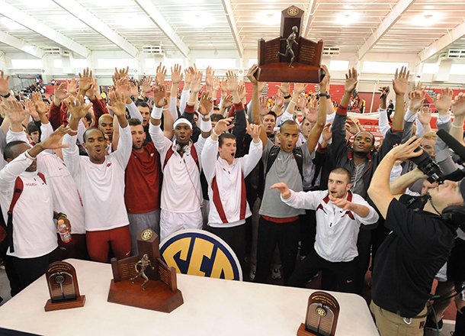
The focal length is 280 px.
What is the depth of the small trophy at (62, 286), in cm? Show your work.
Edges: (64, 261), (64, 309)
Physical span ~ 27.8 cm
Span in the image = 309 - 261 = 48 px
Distance = focal length * physical span / span in the image = 280 * 27.8 / 48 = 162.2 cm
